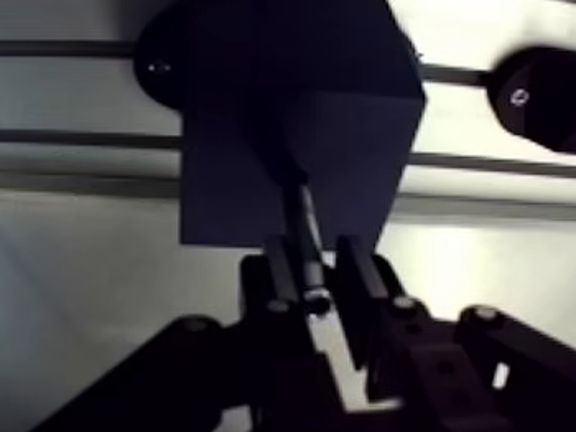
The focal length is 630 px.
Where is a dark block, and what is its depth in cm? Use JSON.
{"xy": [301, 99], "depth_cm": 18.5}
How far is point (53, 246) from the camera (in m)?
0.34
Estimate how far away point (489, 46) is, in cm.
24.2
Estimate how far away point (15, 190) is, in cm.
30.6
